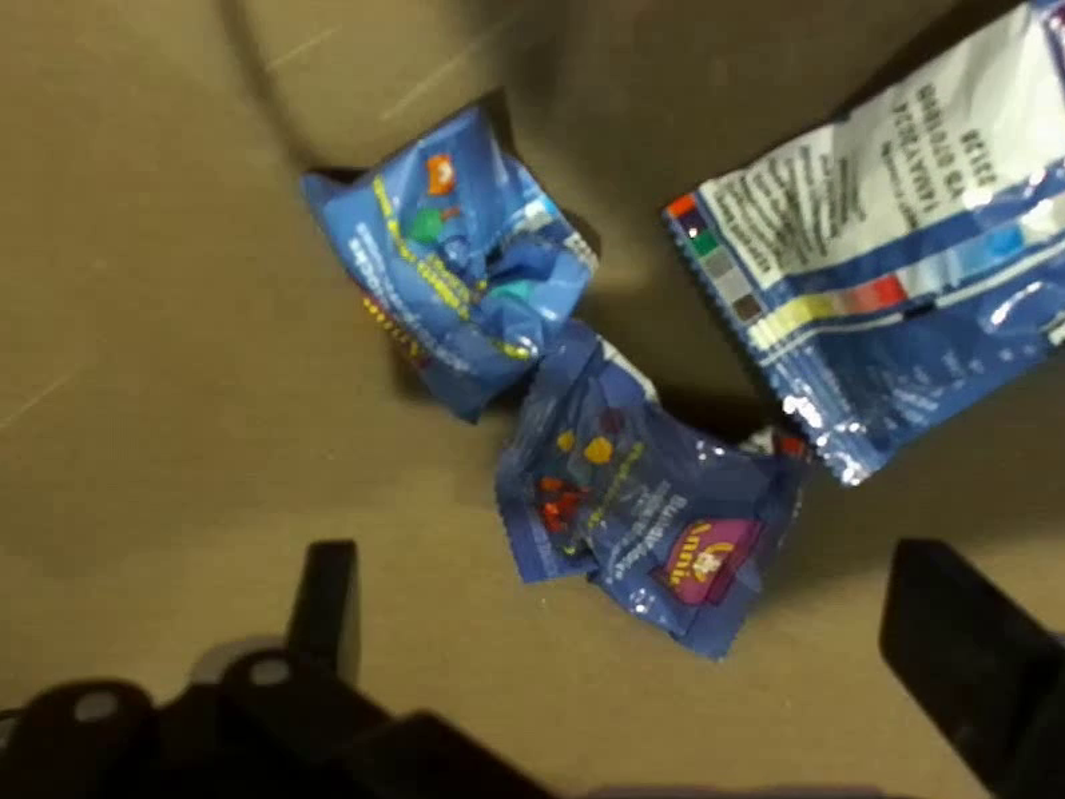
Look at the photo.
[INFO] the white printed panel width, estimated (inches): 1.0
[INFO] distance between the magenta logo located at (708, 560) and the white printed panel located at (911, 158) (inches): 3.8
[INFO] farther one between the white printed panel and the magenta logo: magenta logo
